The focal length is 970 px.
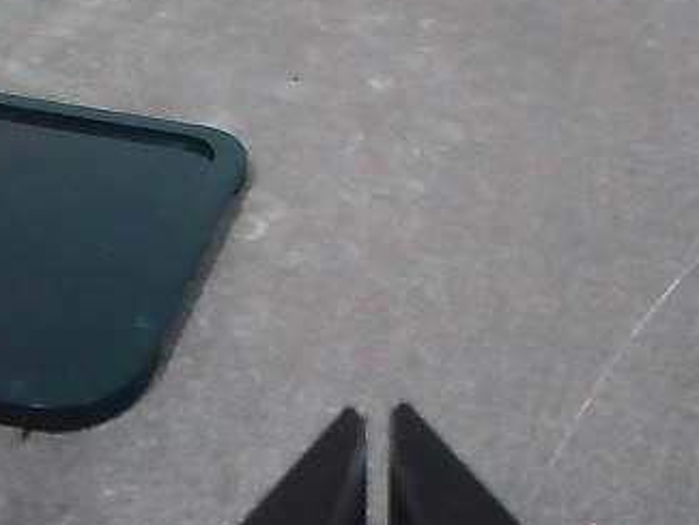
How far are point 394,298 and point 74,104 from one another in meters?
0.175

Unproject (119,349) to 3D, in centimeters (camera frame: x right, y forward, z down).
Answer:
(-6.9, 29.4, 2.6)

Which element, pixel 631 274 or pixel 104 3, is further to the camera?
pixel 104 3

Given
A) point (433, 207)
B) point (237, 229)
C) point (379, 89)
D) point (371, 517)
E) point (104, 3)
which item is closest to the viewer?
point (371, 517)

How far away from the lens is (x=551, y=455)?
28.4cm

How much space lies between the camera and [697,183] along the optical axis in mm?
418

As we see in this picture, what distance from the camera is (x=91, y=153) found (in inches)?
14.96

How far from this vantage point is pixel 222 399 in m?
0.289

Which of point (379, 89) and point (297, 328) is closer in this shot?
point (297, 328)

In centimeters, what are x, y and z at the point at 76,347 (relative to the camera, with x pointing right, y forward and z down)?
(-8.2, 29.4, 2.5)

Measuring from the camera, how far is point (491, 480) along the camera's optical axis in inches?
10.81

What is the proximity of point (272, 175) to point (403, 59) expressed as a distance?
0.440ft

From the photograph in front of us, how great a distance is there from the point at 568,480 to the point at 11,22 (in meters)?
0.346

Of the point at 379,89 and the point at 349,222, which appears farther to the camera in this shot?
the point at 379,89

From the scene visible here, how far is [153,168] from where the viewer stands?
1.235 feet

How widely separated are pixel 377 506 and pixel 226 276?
0.105 meters

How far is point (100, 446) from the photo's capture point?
0.270 m

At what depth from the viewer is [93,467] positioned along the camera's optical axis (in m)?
0.264

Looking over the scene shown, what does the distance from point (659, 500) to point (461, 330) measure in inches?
3.25

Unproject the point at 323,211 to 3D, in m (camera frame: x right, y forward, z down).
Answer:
(-0.010, 0.371, -0.019)

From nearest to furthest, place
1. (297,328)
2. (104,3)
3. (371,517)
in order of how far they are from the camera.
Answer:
1. (371,517)
2. (297,328)
3. (104,3)

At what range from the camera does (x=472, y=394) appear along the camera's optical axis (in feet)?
0.987

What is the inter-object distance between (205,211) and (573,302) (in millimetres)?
136
